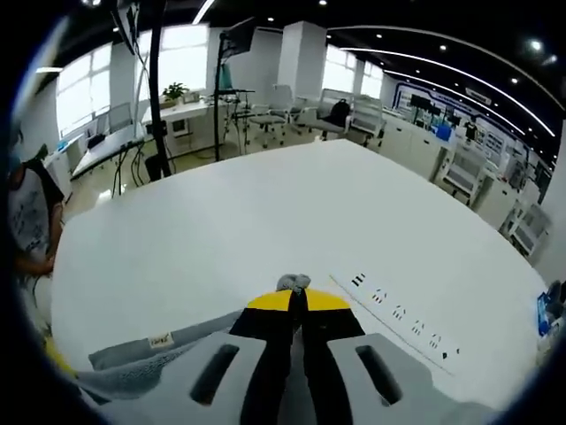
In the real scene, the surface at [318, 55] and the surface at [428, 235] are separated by 470.4 centimetres, point to point.
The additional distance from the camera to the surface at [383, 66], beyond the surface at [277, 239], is 454.4 centimetres.
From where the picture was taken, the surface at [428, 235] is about 34.4 centimetres away.
